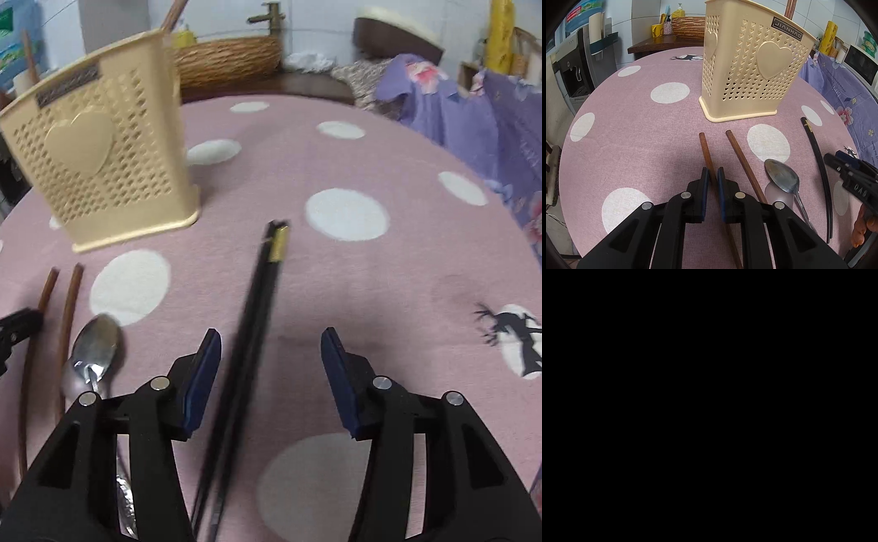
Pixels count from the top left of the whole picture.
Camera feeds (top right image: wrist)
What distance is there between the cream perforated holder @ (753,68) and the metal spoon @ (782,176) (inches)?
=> 4.9 in
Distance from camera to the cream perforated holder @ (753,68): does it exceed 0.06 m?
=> Yes
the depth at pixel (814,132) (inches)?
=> 7.8 in
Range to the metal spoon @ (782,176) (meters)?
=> 0.126 m
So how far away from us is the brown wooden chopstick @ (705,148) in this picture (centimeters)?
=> 14.5 cm
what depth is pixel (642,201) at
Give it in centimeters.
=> 10.1 cm
